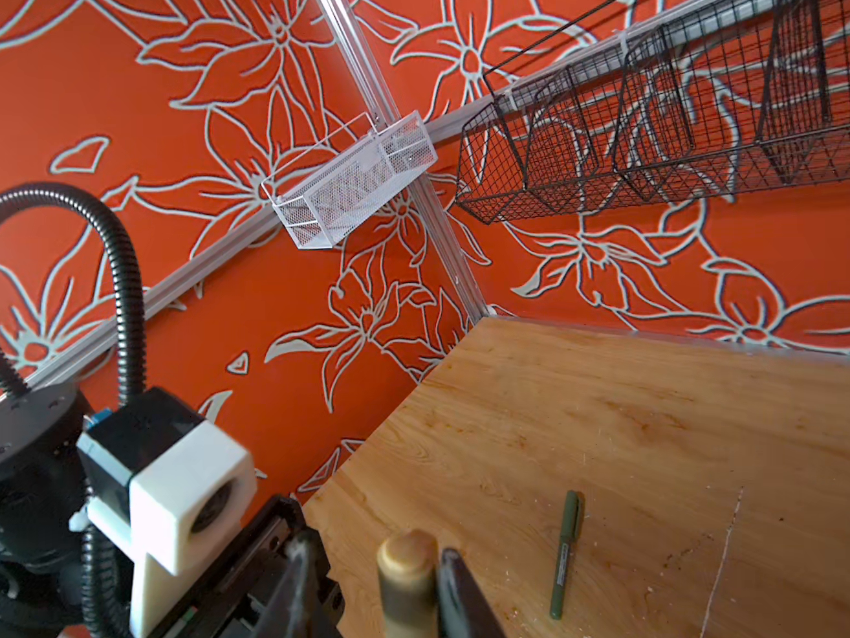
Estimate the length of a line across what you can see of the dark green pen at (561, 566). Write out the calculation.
Real size ≈ 13.3 cm
Edge pixels: (553, 618), (575, 492)
Apparent size = √((575 - 553)² + (618 - 492)²) = 128 px
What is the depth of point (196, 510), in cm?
12.8
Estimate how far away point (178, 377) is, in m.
0.71
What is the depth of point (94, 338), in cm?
63.2
